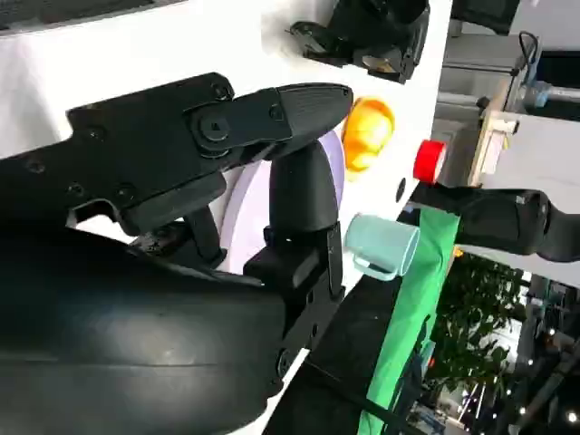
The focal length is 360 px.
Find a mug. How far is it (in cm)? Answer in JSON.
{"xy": [380, 244], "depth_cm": 54.3}
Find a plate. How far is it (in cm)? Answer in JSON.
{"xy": [246, 212], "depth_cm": 30.1}
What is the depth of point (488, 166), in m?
1.686
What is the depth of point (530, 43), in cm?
170.5
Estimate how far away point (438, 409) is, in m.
4.370
